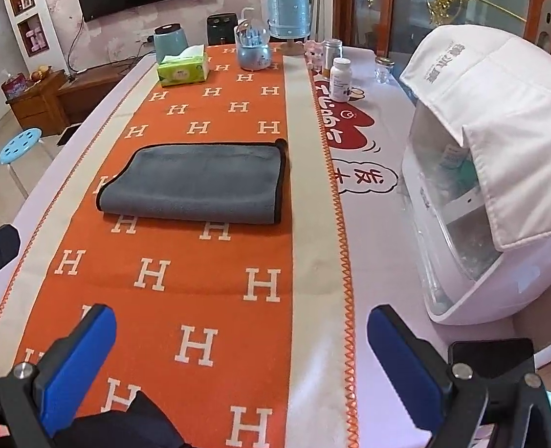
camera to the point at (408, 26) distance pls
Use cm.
about 66.8 cm
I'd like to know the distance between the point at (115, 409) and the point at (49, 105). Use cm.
about 261.7 cm
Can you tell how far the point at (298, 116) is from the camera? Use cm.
about 61.7 cm
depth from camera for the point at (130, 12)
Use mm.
about 1745 mm
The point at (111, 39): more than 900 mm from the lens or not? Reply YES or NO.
YES
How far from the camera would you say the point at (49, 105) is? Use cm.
about 183.3 cm
